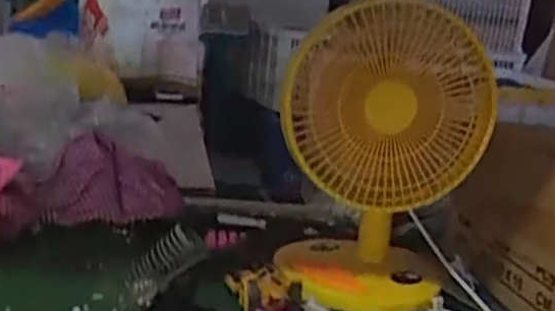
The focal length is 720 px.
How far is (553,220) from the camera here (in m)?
0.743

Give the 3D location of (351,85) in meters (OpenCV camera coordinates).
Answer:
(0.075, -0.070, 0.728)

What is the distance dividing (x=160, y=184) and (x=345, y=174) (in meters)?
0.394

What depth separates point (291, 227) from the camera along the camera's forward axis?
1.070 m

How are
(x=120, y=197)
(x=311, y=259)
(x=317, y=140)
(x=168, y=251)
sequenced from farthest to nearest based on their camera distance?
(x=120, y=197)
(x=311, y=259)
(x=317, y=140)
(x=168, y=251)

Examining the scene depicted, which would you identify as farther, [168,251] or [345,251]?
[345,251]

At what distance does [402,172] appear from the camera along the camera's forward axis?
753 millimetres

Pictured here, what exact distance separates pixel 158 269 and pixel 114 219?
0.397 meters

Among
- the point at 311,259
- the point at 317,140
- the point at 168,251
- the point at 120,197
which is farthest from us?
the point at 120,197

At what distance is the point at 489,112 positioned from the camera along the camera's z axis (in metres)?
0.752

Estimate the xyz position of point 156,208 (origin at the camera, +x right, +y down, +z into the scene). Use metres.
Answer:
(-0.179, 0.079, 1.069)

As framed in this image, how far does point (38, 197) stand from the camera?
988mm

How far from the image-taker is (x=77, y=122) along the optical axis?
128.6 centimetres

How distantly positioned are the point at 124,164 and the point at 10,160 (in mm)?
164

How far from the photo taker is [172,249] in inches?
23.53

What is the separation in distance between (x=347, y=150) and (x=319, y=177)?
46mm

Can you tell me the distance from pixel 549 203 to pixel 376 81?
21.8 centimetres

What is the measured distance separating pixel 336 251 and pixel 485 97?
26.4 cm

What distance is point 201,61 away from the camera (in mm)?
2432

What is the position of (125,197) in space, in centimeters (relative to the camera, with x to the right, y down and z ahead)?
(-21.1, 5.9, 100.7)

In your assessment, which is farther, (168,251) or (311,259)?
(311,259)

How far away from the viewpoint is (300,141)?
28.69 inches
